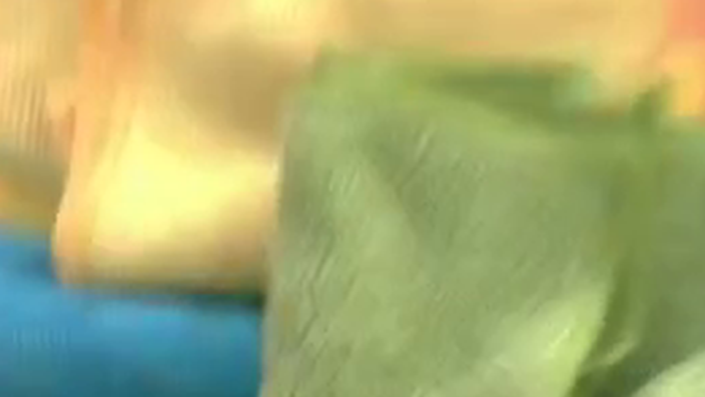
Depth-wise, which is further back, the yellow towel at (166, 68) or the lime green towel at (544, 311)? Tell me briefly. The yellow towel, I'd say.
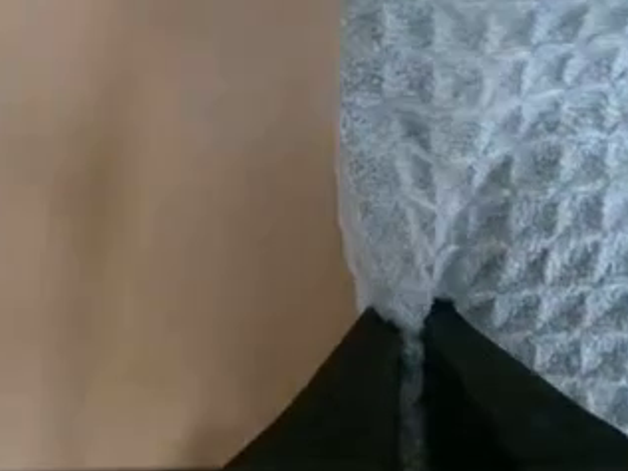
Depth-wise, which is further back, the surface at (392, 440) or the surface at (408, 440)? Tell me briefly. The surface at (408, 440), I'd say.
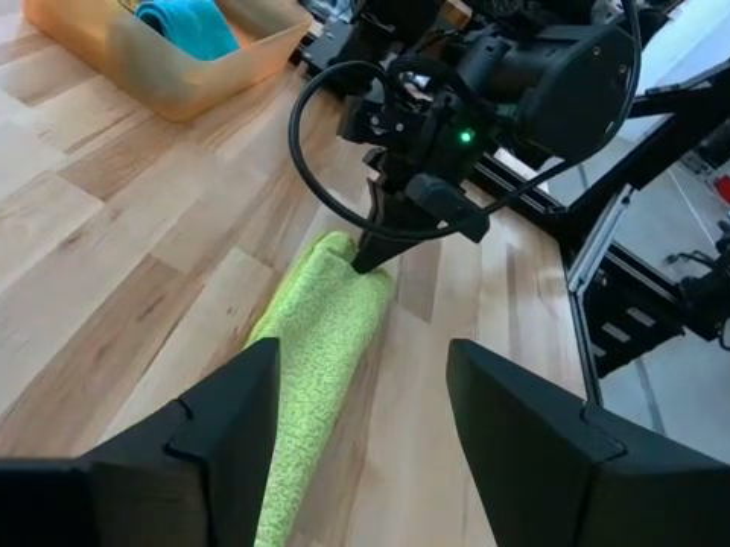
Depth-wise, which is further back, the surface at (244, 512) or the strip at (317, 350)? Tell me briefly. The strip at (317, 350), I'd say.
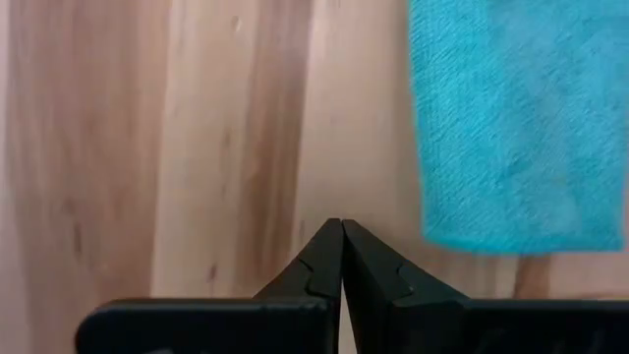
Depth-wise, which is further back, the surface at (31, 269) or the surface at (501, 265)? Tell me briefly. The surface at (501, 265), I'd say.
